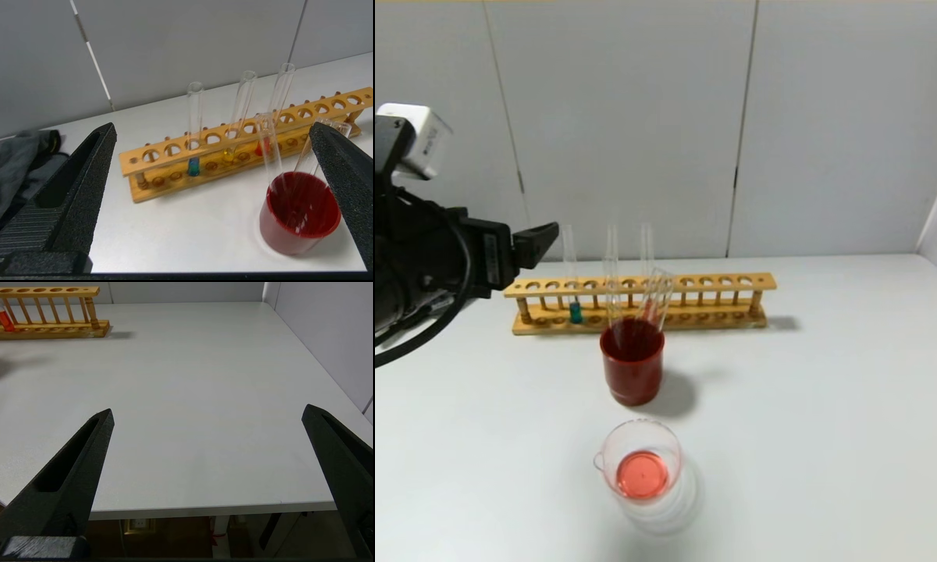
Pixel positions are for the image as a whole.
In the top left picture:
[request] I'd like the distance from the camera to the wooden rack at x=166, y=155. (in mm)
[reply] ~339 mm
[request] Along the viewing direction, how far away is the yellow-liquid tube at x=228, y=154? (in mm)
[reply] ~395 mm
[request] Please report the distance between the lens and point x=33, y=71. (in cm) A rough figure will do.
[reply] ~43 cm
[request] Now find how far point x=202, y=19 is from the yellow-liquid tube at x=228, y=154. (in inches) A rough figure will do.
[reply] ~9 in
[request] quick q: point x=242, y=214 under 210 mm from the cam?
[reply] no
